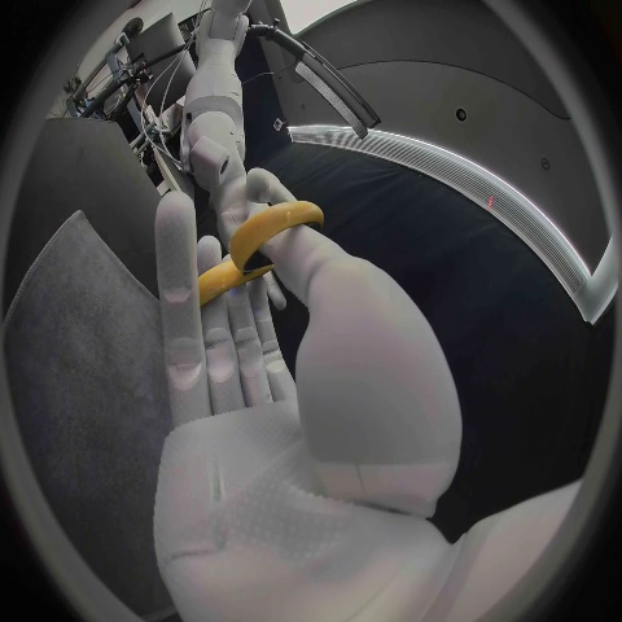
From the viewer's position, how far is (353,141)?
1.42 meters

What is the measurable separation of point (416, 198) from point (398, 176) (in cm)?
27.8

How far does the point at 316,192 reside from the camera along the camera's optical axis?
131.8cm

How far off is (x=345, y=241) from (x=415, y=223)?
468mm

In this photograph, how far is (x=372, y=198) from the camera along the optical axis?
3.639 ft

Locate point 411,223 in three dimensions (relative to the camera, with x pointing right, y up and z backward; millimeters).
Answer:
(663, 436, -928)

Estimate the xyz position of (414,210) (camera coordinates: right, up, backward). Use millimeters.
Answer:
(719, 530, -959)

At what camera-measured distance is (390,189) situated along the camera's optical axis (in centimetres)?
109.9

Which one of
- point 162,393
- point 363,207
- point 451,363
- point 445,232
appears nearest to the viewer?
point 162,393

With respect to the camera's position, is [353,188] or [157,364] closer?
[157,364]

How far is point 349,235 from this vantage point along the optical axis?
3.374 feet

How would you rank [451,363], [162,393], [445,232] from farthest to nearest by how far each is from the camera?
1. [445,232]
2. [451,363]
3. [162,393]

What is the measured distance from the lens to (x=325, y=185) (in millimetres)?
1325

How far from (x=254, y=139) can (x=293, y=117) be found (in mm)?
562

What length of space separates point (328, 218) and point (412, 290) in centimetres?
67.7

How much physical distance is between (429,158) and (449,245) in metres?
0.65

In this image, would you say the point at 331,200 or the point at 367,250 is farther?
the point at 331,200

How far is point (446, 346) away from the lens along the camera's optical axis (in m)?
0.63

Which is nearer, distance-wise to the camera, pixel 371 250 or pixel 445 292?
pixel 445 292

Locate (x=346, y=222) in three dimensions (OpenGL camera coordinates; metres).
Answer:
(0.270, 0.466, -1.081)

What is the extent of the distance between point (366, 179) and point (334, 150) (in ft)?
2.22

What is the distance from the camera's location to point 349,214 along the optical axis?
3.619ft

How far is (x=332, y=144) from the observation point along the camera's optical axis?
5.374 feet
